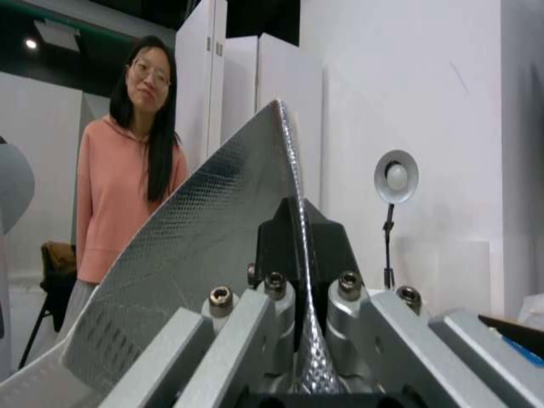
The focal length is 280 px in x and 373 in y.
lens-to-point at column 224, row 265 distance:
181 mm.
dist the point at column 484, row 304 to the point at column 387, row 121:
637 mm.
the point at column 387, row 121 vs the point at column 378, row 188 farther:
The point at column 387, row 121.
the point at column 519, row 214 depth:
820 mm.
